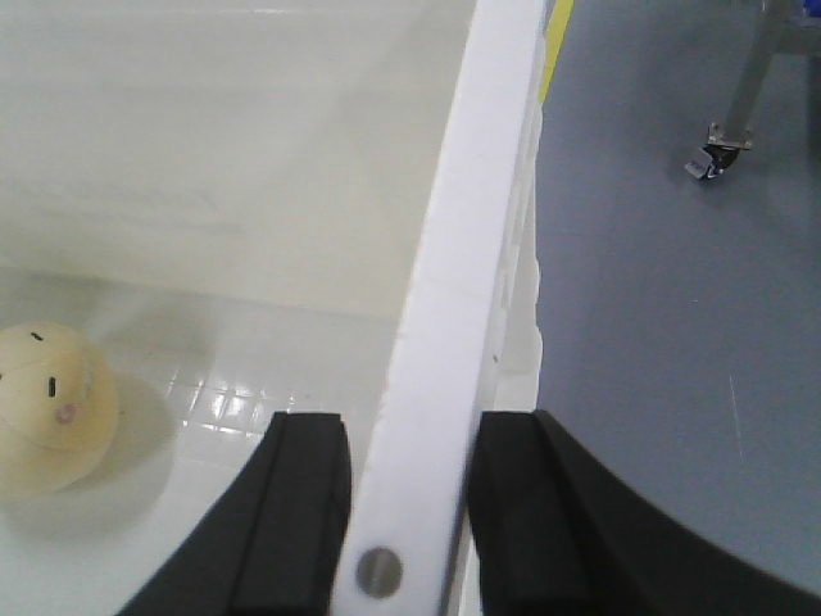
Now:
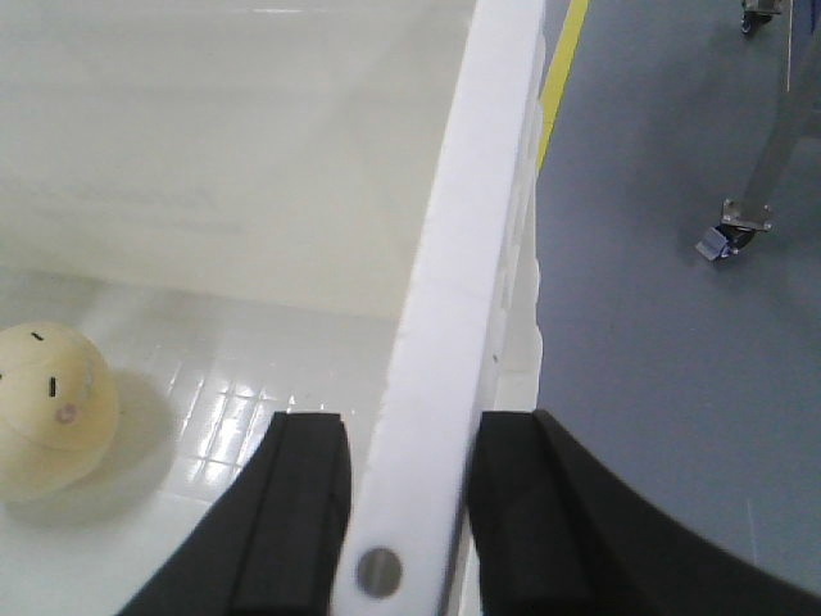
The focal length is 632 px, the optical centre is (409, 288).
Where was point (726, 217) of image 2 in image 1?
[712, 138]
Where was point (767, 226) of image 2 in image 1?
[749, 144]
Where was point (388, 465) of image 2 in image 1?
moved
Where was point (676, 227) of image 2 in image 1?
[666, 152]
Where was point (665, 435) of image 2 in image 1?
[657, 327]
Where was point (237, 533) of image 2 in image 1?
on the gripper
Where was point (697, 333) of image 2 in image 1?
[686, 241]
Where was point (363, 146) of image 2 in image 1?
out of view
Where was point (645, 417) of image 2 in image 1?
[639, 313]
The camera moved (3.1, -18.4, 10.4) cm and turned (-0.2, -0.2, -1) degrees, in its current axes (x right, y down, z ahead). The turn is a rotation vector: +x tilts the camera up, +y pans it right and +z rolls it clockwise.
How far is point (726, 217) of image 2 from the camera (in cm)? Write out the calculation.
Same point in image 1: (712, 138)
Lens distortion: small
Corrected for the turn = (712, 138) rotated by (0.2, 0.2, 1) degrees = (718, 141)
Parallax in y = 141 - 217 = -76 px
Pixels from centre = 141 - 288 = -147 px
Depth = (focal length * move down - pixels from centre * move ahead) / parallax = (632 * (-18.4) - (-147) * 10.4) / (-76) = (-11628.8 - (-1528.8)) / (-76) = -10100 / (-76) = 132.9 cm
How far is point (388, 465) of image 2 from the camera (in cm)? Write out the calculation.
Same point in image 1: it moved, so can't triangulate
Depth by eye ≈ 9.0 cm
